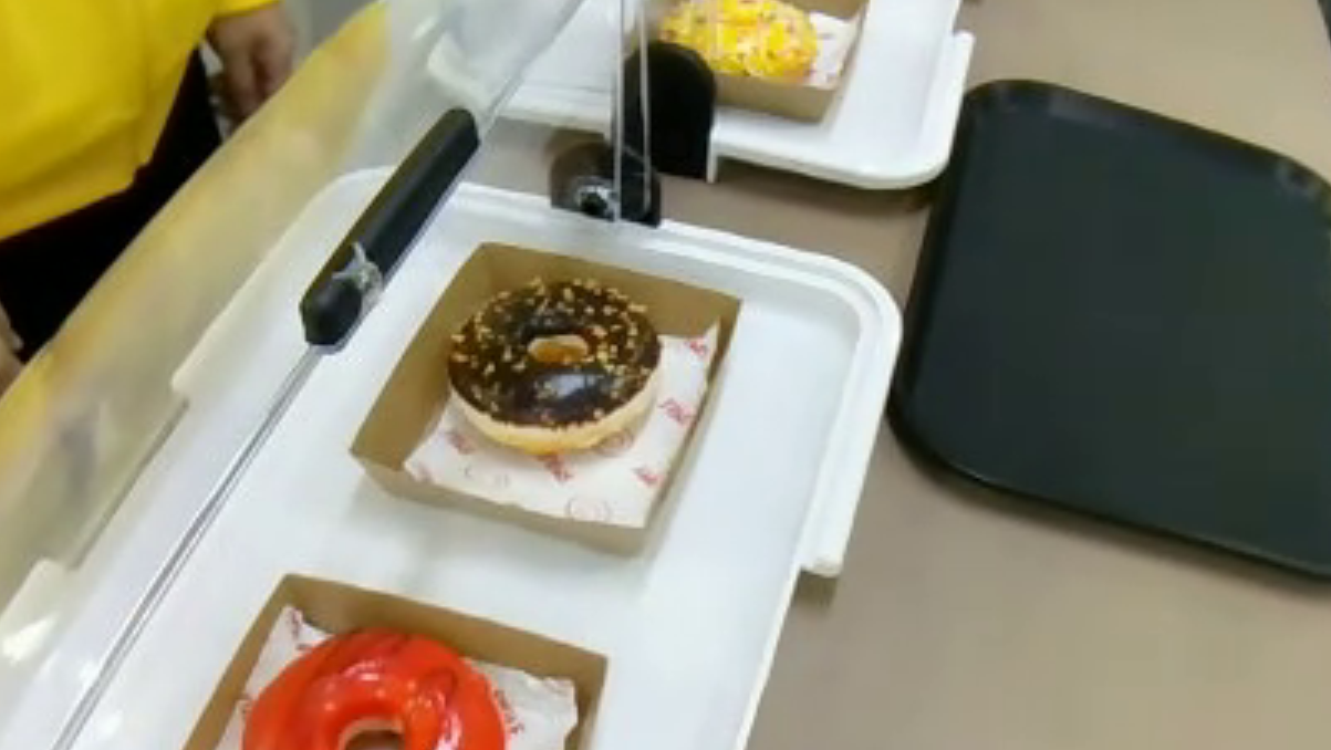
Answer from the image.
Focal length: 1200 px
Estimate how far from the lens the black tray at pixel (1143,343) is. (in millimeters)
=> The black tray at pixel (1143,343) sits about 579 mm away.
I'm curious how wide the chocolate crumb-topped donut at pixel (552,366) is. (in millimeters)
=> About 89 mm, judging by the image.
